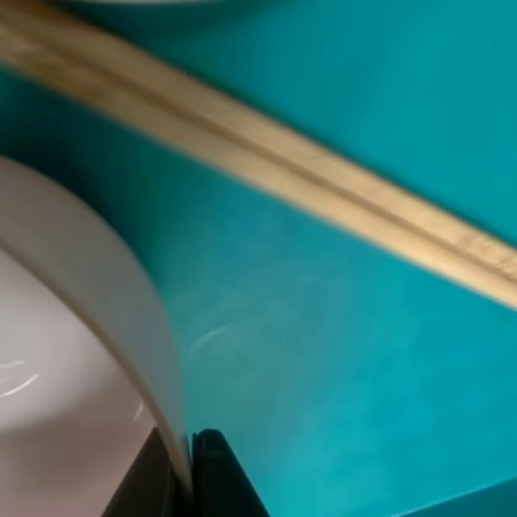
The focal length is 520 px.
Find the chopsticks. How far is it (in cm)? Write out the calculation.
Location: (316, 163)
Opposite edges: (236, 176), (265, 115)
Apparent size = sqrt((265 - 236)**2 + (176 - 115)**2) = 68 px
Real size ~ 1.5 cm
Depth = focal length * real size / apparent size = 520 * 1.5 / 68 = 11.5 cm
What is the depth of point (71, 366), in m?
0.13
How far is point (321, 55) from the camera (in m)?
0.11
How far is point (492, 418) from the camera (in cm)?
16.1
